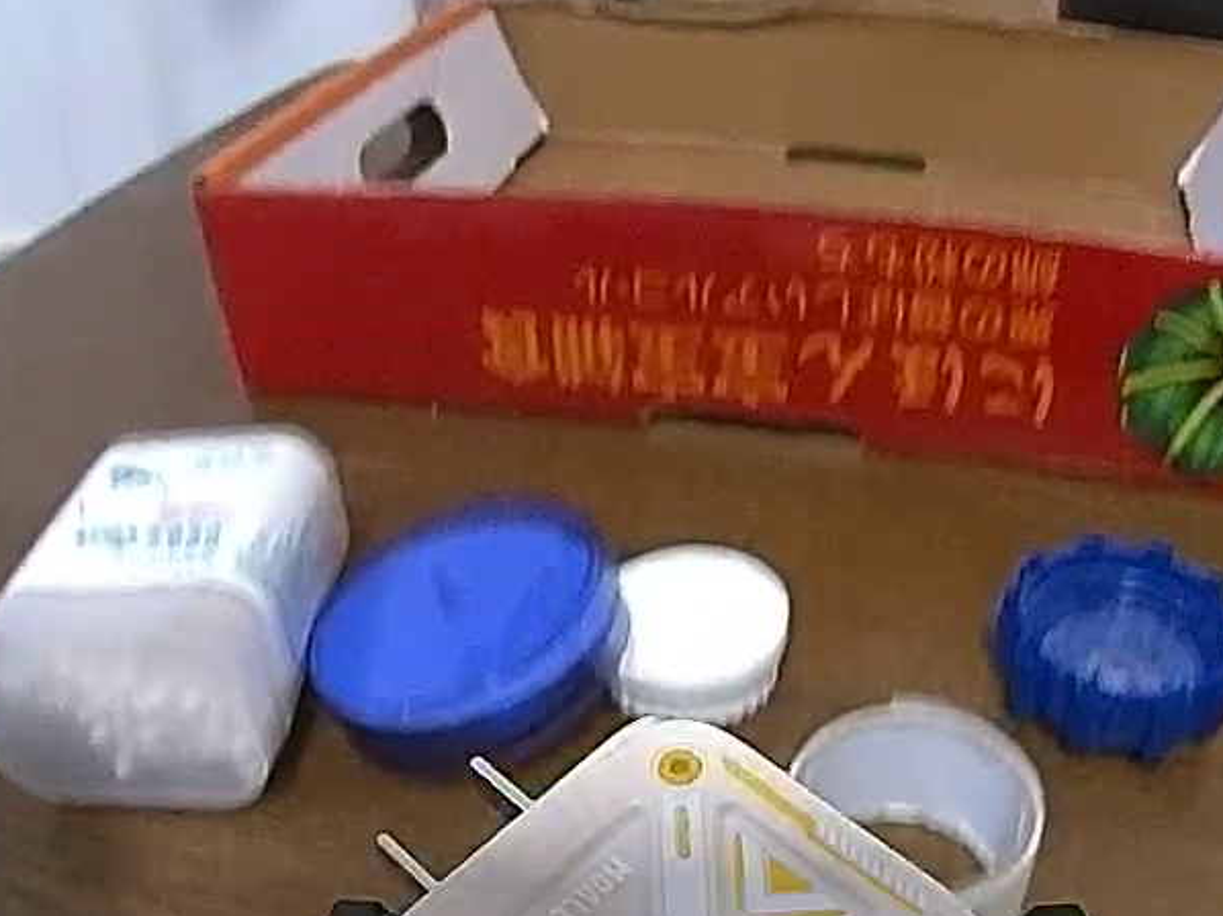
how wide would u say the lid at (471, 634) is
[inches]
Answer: 2.5
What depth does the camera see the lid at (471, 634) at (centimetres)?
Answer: 24.0
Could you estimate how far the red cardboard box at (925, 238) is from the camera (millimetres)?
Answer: 283
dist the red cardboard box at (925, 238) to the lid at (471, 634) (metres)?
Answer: 0.140
